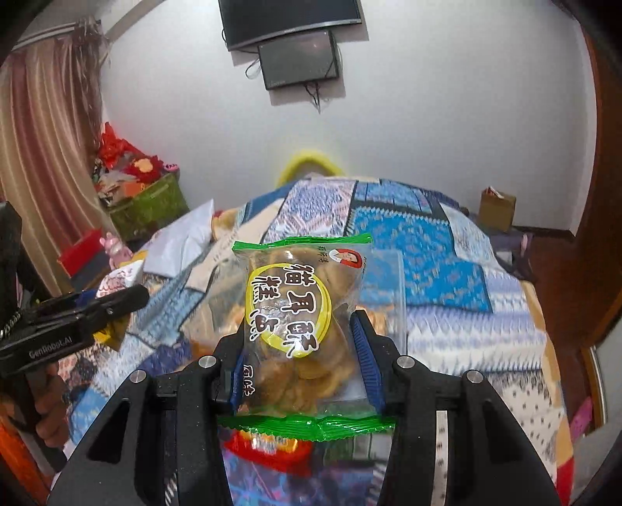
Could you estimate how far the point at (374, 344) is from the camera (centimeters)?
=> 8.3
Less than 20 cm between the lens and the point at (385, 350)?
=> Yes
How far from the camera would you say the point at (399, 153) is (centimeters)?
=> 115.7
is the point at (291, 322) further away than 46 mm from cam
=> Yes
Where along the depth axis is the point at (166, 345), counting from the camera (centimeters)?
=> 33.0
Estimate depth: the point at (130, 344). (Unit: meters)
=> 0.357
